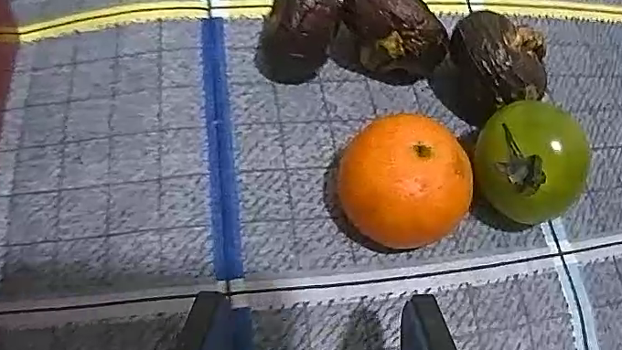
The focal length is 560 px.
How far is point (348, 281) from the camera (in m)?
0.155
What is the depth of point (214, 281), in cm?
15.1
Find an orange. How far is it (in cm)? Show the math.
Position in the image: (403, 180)
Opposite edges: (357, 134), (453, 229)
Apparent size = √((453 − 357)² + (229 − 134)²) = 135 px
Physical size ≈ 3.7 cm
Distance from the camera = focal length × physical size / apparent size = 560 × 3.7 / 135 = 15.3 cm
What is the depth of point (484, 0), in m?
0.222
